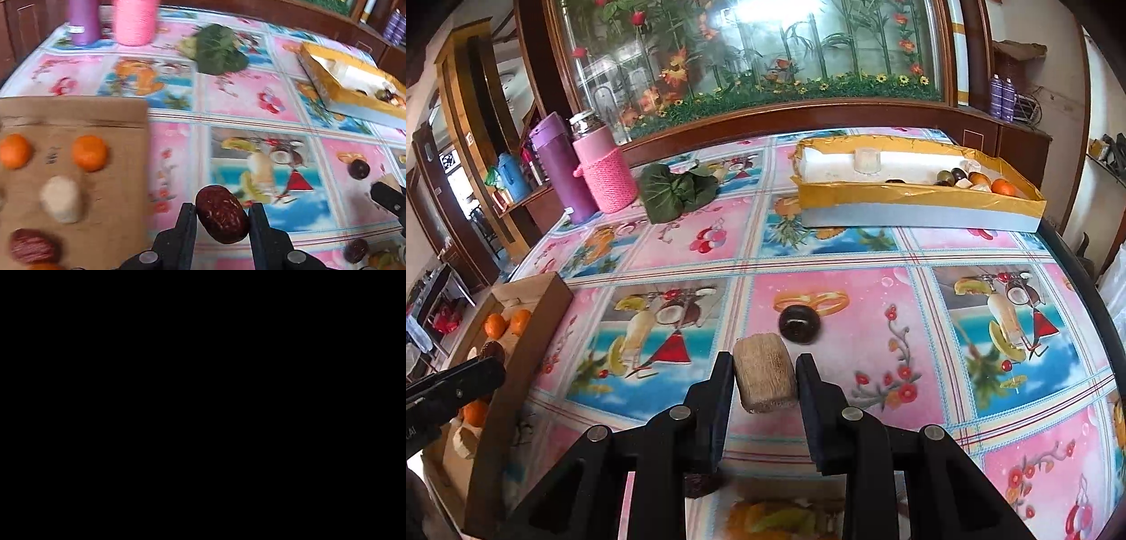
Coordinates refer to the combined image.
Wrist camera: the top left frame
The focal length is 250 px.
Q1. How wide does the dark red date seen at 221,219 measure in cm?
A1. 2.3

Q2. Tell me the distance from the viewpoint to the cardboard tray seen at 24,196. In cm, please.
A2. 16.5

